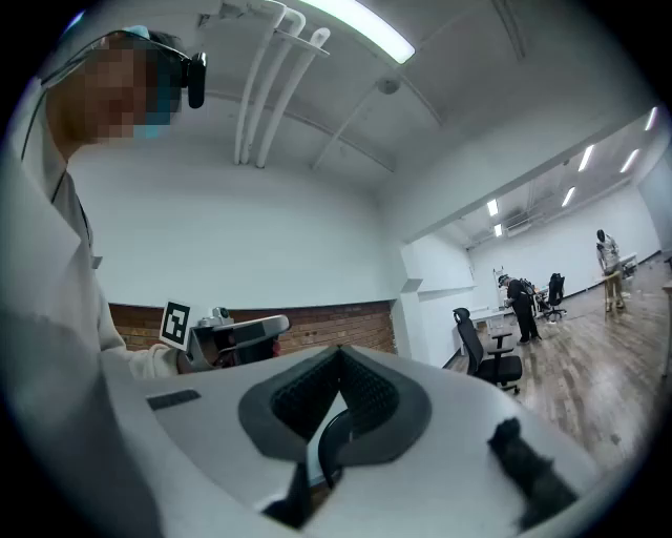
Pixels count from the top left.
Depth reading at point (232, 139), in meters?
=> roughly 1.28 meters
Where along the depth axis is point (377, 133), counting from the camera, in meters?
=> roughly 1.72 meters
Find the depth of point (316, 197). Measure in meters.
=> roughly 1.74 meters
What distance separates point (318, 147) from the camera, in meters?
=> roughly 1.68 meters
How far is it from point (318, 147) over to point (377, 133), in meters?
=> roughly 0.83 meters
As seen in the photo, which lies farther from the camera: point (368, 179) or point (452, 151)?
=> point (368, 179)
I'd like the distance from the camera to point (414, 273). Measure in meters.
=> roughly 1.94 meters
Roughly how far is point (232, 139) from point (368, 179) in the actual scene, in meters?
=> roughly 1.91 meters
